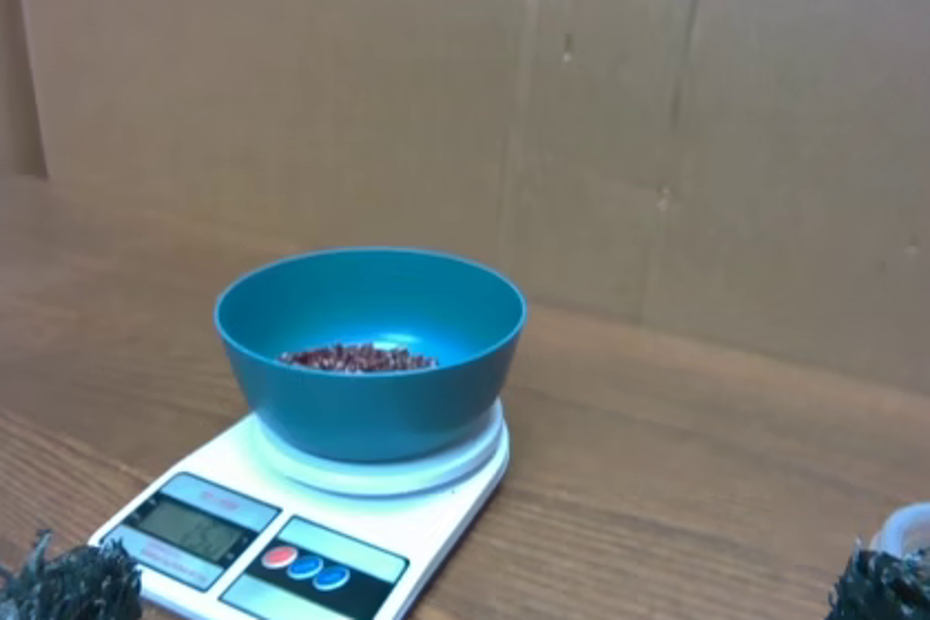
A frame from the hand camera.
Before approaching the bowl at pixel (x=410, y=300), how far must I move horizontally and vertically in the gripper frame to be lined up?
5.5 cm left and 11.2 cm down

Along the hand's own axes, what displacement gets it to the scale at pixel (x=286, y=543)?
9.7 cm left, 16.4 cm down and 19.1 cm forward

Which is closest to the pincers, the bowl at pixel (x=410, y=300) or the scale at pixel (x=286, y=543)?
the scale

